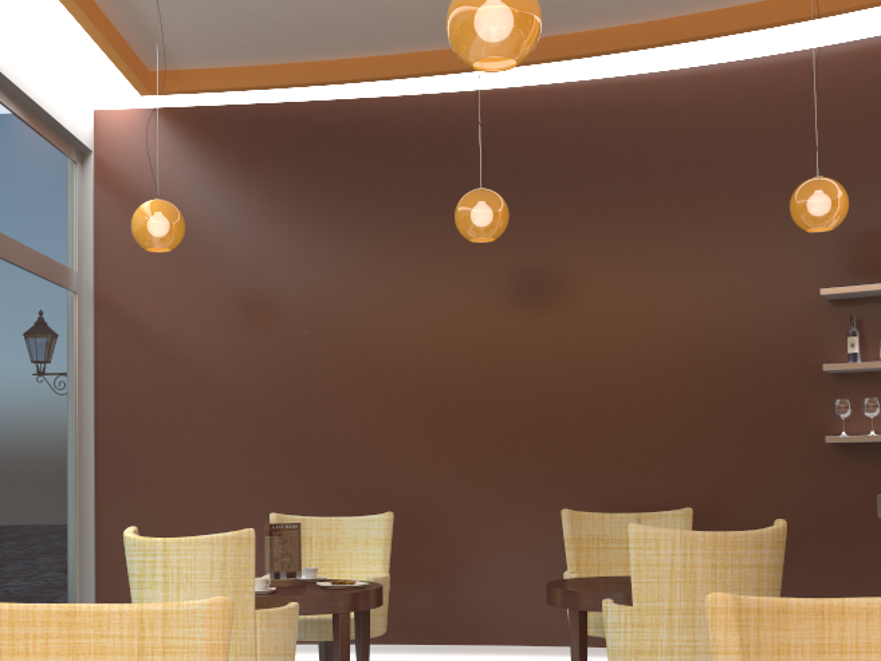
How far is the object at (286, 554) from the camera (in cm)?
593.4
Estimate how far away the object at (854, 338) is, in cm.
699.0
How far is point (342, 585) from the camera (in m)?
5.87
